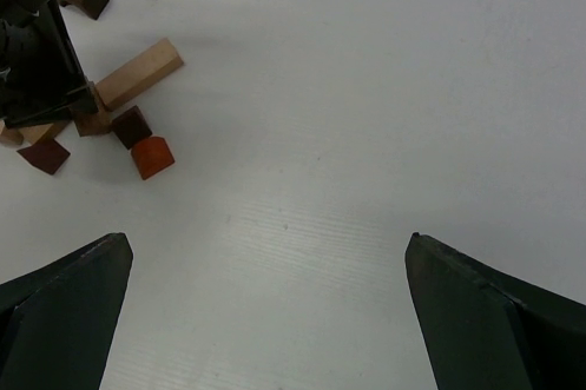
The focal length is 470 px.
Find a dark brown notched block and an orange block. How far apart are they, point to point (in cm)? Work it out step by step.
Dark brown notched block: pixel (131, 127), depth ≈ 44.3 cm
Orange block: pixel (152, 154), depth ≈ 43.5 cm
Gap in the image plane ≈ 3.5 cm
Depth gap = 44.3 - 43.5 = 0.8 cm
Straight-line distance = √(gap in the image plane² + depth gap²) = √(3.5² + 0.8²) = 3.6 cm
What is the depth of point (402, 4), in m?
0.444
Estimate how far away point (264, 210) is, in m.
0.410
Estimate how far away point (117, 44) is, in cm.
49.7
